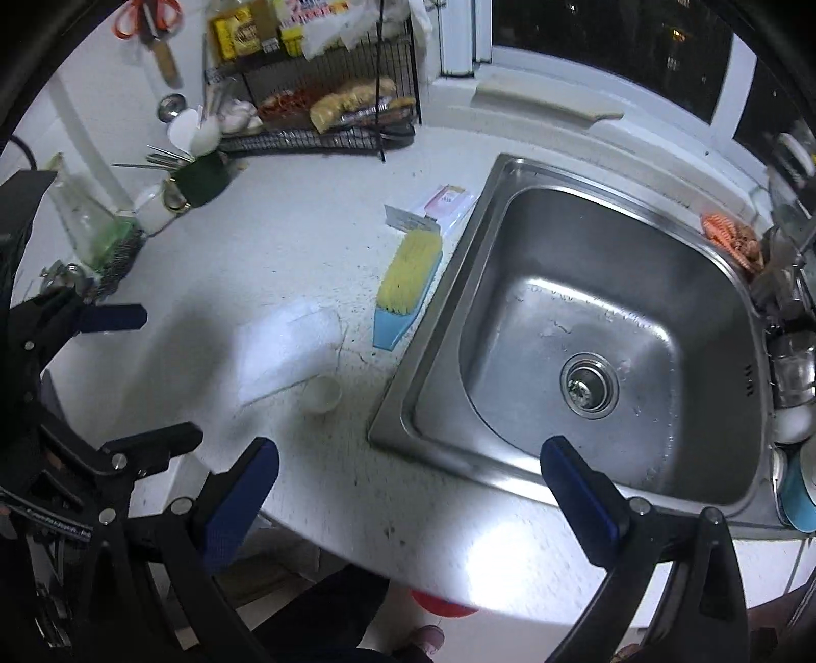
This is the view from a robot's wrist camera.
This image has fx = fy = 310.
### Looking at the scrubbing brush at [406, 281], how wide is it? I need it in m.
I'd estimate 0.037 m.

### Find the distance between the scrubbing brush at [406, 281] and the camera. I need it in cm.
24.7 cm from the camera.

